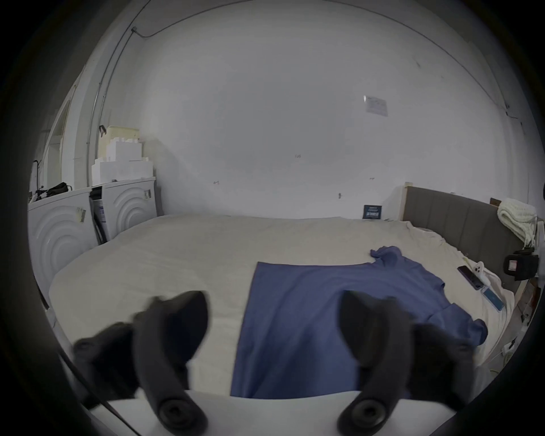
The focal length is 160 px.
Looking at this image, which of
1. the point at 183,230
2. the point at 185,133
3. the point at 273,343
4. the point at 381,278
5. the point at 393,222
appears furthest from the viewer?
the point at 185,133

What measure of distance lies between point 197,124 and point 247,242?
44.21 inches

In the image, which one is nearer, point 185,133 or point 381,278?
point 381,278

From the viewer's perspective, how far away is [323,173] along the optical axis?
1139 millimetres

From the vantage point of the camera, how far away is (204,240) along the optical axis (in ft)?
2.364

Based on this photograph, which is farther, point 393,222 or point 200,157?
point 200,157

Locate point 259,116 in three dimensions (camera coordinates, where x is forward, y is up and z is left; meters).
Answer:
(1.069, 0.777, 0.103)

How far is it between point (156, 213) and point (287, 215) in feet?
3.841

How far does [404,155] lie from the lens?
1003mm

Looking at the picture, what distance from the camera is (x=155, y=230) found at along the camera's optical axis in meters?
0.811

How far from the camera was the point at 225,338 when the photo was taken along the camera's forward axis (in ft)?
0.852

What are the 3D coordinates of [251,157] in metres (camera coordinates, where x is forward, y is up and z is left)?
(1.159, 0.467, 0.161)

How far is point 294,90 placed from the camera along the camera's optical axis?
38.64 inches

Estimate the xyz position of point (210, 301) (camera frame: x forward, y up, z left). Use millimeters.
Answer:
(361, -214, 161)

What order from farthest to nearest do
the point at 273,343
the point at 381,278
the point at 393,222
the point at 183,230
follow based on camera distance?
the point at 393,222 > the point at 183,230 > the point at 381,278 > the point at 273,343

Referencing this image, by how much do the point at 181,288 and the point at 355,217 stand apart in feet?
4.106

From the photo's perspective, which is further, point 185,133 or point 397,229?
point 185,133

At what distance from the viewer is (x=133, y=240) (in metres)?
0.651

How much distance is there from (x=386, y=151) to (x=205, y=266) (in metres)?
1.453

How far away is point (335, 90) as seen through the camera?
94.1 centimetres

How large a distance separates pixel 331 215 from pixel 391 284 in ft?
2.806

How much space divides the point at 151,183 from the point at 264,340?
1457mm

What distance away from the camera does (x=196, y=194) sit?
1279 millimetres
